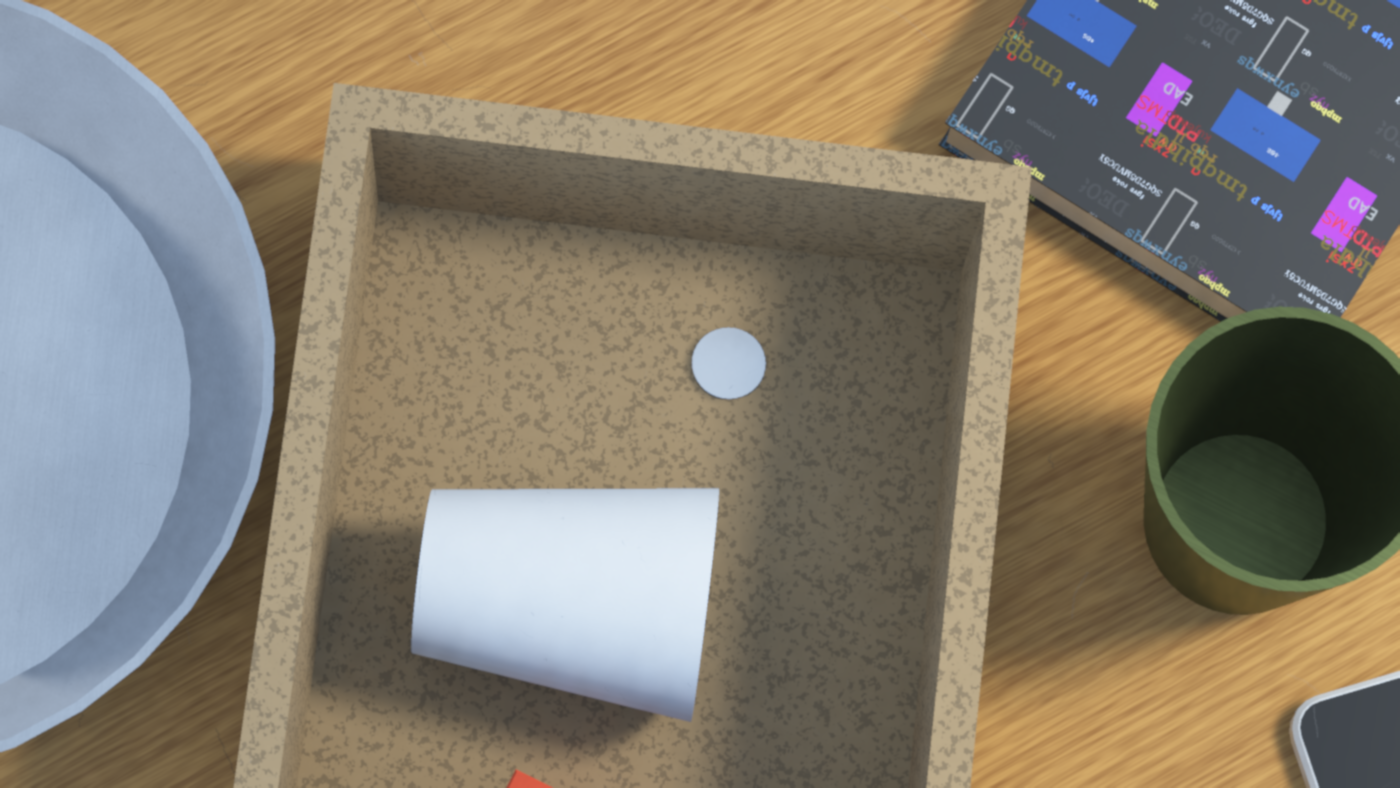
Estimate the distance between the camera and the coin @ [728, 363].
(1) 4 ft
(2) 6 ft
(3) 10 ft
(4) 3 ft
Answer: 1
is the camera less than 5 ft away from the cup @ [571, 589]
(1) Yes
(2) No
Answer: 1
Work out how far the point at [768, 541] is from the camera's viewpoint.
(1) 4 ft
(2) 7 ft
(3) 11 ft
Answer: 1
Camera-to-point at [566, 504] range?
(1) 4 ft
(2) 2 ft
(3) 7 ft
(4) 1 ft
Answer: 1
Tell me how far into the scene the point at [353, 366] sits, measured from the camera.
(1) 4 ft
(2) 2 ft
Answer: 1
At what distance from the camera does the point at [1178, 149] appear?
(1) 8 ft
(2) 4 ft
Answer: 2
